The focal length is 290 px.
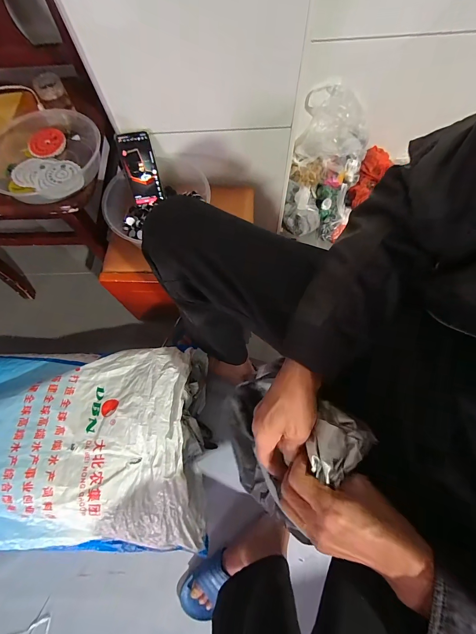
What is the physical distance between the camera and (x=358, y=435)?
1.051ft

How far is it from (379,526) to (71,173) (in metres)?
0.733

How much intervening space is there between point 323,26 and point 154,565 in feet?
4.447

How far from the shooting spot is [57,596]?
66.2 centimetres

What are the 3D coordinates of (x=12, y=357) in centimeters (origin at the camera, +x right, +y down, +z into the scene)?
(-56.5, 10.2, 71.4)

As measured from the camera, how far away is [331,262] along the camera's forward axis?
34.0cm

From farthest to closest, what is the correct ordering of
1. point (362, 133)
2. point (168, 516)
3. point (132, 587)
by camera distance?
point (362, 133) → point (132, 587) → point (168, 516)

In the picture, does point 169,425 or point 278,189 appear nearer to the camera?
point 169,425

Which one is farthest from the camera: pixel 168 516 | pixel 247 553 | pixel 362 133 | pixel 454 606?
pixel 362 133

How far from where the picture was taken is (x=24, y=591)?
0.667 metres

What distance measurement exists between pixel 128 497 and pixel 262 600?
287 millimetres

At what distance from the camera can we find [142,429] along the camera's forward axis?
564 millimetres

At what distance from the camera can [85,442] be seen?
0.560 meters

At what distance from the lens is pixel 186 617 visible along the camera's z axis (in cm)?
64.5

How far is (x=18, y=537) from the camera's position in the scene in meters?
0.563

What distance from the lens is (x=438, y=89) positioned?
0.818 metres

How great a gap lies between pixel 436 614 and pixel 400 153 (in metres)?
1.182

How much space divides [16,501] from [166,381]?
0.335 m

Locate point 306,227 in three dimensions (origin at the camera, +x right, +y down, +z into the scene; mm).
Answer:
(227, -295, 943)

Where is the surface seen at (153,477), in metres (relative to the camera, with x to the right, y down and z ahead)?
(-0.160, 0.303, 0.538)

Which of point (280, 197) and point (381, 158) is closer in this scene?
point (280, 197)

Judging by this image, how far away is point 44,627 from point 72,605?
0.070m

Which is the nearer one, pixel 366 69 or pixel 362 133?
pixel 366 69
